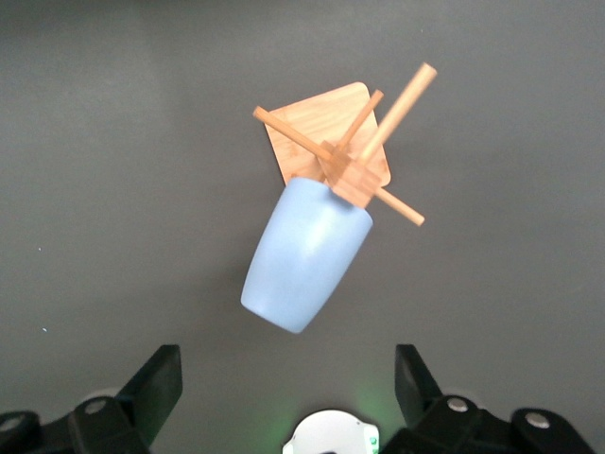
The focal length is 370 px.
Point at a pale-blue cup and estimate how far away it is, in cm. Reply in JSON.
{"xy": [316, 232], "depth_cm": 26.1}
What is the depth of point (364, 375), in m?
0.68
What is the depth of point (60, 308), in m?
0.63
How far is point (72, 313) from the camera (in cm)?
63.6
